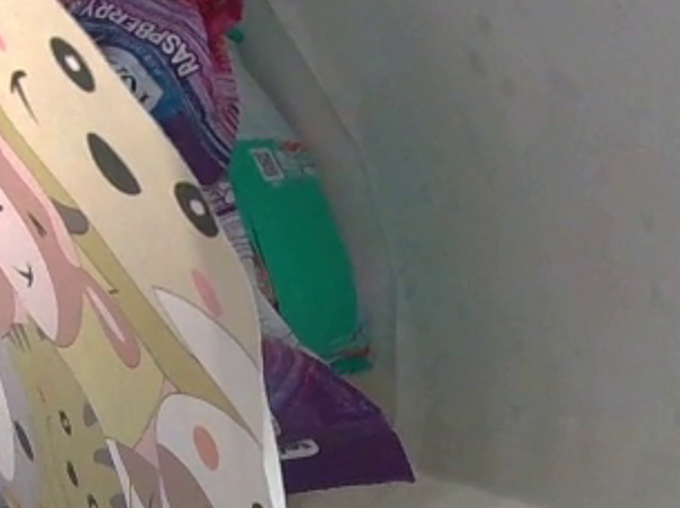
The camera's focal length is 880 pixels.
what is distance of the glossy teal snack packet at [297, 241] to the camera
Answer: around 306 millimeters
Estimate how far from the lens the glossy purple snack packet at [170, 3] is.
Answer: around 195 millimeters
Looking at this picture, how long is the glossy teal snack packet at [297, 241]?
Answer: around 93 millimeters
